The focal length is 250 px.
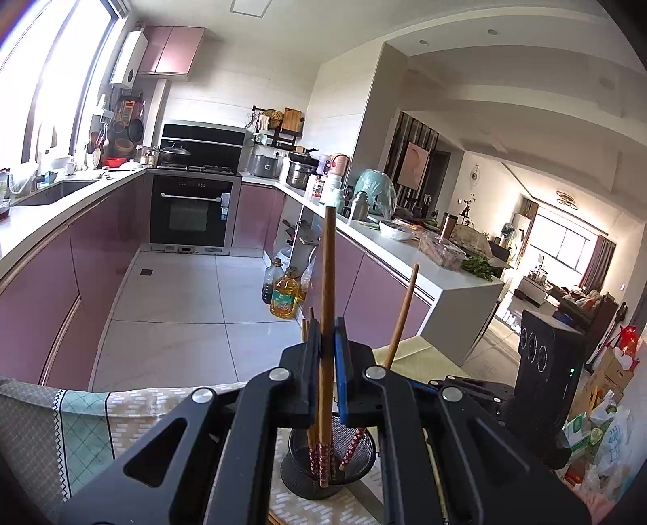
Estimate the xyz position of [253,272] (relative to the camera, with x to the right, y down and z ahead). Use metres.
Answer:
(-0.646, 0.103, 2.194)

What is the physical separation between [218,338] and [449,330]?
1.231 meters

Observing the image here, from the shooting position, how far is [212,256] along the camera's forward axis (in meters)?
2.232

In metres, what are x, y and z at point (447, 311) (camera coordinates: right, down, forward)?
(0.420, 0.173, 0.775)

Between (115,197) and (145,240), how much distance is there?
88.8 cm

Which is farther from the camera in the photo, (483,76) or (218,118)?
(218,118)

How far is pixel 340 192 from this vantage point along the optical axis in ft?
4.923

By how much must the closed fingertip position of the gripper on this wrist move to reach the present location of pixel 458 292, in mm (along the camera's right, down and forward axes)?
(453, 70, 627)

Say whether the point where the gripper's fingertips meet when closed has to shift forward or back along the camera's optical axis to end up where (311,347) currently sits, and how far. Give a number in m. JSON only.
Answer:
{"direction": "back", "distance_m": 0.036}

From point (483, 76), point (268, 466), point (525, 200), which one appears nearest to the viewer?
point (268, 466)

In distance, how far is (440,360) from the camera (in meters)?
0.502

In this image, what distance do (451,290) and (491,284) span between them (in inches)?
13.80

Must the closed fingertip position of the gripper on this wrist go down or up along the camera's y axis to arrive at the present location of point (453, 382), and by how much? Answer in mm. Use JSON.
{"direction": "down", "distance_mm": 80}

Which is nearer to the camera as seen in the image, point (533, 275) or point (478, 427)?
point (478, 427)

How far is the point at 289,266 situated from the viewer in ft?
6.164

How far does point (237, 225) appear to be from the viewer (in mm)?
2248

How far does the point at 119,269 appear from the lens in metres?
1.295

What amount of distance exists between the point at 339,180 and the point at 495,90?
1.812m

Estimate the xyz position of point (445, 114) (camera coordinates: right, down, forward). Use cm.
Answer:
(172.0, -211.7, 281.2)

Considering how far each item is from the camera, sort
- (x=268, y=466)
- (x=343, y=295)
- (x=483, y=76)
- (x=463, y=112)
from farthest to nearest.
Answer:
1. (x=463, y=112)
2. (x=483, y=76)
3. (x=343, y=295)
4. (x=268, y=466)

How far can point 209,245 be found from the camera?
2.204 m

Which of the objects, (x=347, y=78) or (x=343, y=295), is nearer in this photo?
(x=343, y=295)

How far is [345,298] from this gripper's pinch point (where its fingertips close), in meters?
1.072

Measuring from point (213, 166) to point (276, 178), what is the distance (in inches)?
26.01

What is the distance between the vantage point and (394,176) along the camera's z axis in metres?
3.488

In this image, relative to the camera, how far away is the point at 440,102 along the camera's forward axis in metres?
2.270

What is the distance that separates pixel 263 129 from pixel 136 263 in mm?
1840
